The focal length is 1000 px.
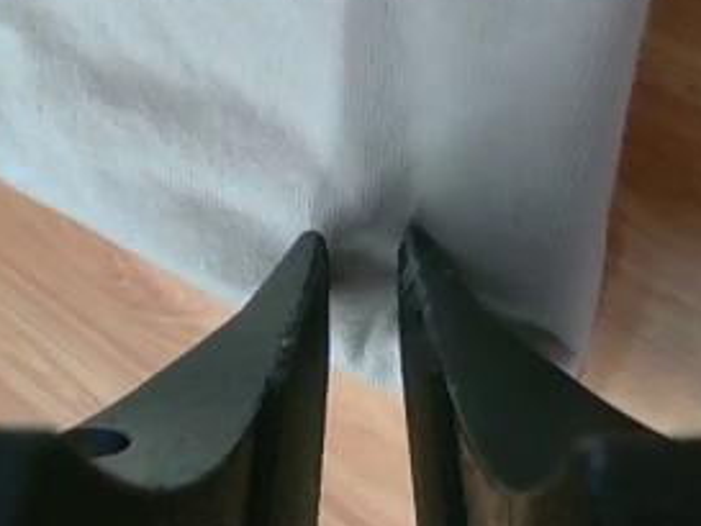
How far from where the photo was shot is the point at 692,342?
0.131 meters

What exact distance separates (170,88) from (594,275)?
0.068 metres

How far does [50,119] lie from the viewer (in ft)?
0.572

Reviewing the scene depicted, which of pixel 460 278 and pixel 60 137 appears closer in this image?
pixel 460 278

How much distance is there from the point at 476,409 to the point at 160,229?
0.100 m

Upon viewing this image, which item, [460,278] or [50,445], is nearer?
[50,445]

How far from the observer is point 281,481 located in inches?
3.05

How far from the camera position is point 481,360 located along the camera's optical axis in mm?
97

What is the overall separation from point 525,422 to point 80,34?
0.105 metres

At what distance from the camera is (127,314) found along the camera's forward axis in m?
0.237

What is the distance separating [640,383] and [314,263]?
50 millimetres

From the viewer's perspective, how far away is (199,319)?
21.6cm

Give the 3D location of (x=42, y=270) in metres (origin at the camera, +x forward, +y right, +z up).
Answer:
(0.253, -0.077, -0.001)

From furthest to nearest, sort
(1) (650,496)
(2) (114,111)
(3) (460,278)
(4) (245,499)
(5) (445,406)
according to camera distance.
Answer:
1. (2) (114,111)
2. (3) (460,278)
3. (5) (445,406)
4. (4) (245,499)
5. (1) (650,496)

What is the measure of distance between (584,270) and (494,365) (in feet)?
0.114

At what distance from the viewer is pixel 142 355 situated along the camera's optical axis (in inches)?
9.67

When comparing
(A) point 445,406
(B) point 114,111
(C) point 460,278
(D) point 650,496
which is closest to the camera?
(D) point 650,496

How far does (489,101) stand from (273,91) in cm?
3.4

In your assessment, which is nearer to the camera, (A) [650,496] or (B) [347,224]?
(A) [650,496]

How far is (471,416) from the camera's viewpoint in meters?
0.083

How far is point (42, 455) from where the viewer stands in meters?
0.036

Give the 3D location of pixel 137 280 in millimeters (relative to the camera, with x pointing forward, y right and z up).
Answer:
(222, -47, -3)

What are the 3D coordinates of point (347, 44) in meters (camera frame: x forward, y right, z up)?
(0.123, 0.000, 0.027)
